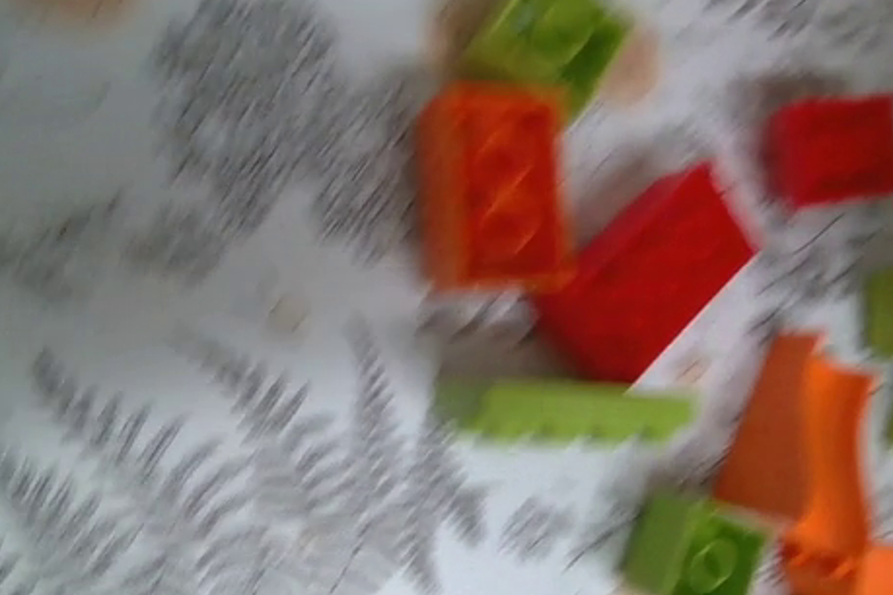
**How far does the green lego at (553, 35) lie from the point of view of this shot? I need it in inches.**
7.6in

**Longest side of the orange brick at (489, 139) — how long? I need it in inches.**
1.9in

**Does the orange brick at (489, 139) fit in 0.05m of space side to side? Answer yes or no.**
yes

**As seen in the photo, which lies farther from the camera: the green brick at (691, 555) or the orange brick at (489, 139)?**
the green brick

